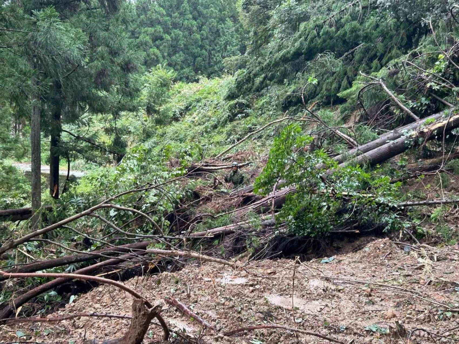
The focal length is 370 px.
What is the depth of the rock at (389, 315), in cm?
249.8
